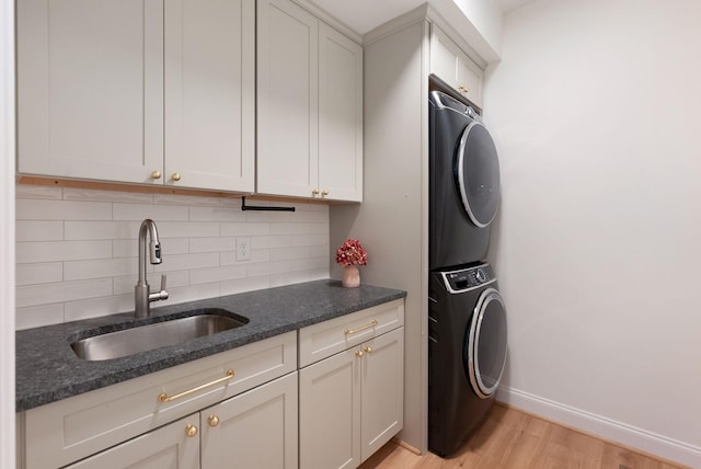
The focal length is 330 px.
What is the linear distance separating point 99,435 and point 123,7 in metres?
1.31

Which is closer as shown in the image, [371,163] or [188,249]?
[188,249]

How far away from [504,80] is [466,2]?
2.21 ft

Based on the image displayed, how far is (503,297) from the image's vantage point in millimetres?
2297

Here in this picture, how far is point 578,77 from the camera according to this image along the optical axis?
198cm

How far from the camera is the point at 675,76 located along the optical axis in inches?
67.3

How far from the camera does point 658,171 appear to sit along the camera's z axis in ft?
5.74

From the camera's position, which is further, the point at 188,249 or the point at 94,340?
the point at 188,249

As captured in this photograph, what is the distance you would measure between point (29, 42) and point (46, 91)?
13 cm

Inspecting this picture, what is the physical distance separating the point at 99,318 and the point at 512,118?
2568mm

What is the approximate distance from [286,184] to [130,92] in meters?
0.70

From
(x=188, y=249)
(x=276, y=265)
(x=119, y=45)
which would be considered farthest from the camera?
(x=276, y=265)

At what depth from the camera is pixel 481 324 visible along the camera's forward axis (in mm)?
1835

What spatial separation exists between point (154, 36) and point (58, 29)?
0.27m

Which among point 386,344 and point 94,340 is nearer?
point 94,340

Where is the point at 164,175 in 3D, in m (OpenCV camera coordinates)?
(-0.69, -0.22, 1.21)

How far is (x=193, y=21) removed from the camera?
1265mm

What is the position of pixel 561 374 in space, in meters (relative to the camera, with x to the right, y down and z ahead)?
(1.35, 0.89, 2.07)

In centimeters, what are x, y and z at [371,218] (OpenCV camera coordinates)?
(13, -10, 197)

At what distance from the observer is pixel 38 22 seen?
3.12 feet

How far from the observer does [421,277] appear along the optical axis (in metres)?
1.75

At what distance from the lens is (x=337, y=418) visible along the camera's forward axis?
4.75 feet

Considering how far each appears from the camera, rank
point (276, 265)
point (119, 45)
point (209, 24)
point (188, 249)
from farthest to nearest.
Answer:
point (276, 265)
point (188, 249)
point (209, 24)
point (119, 45)
